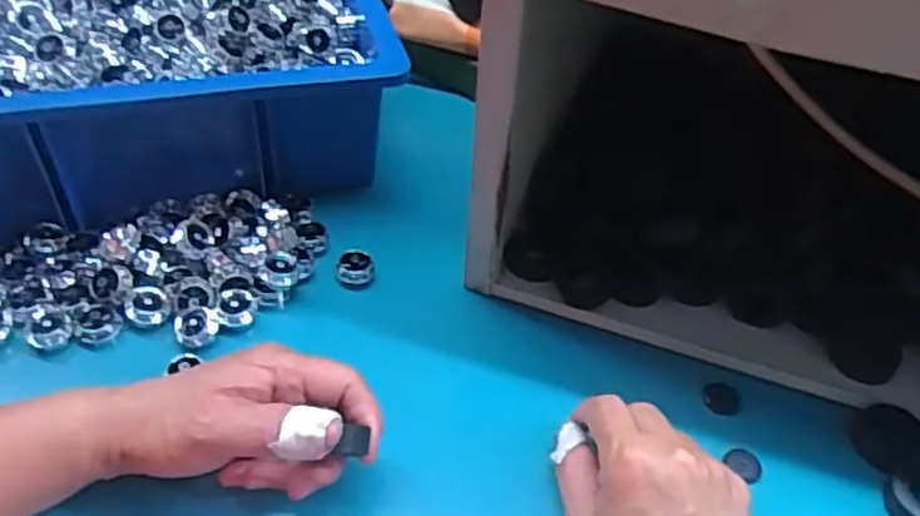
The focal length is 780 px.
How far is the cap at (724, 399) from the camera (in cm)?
46.6
